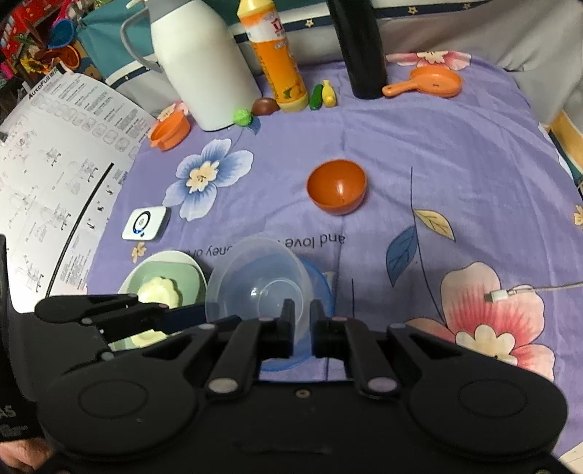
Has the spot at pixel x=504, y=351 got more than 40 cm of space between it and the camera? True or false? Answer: false
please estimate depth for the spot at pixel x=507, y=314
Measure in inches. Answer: 7.5 in or so.
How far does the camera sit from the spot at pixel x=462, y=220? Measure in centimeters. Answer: The depth is 25.0 cm.
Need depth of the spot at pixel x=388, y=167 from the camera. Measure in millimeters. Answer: The camera is 315 mm from the spot at pixel x=388, y=167.
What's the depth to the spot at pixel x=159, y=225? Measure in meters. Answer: Approximately 0.376 m.
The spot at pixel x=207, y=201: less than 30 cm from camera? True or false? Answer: false
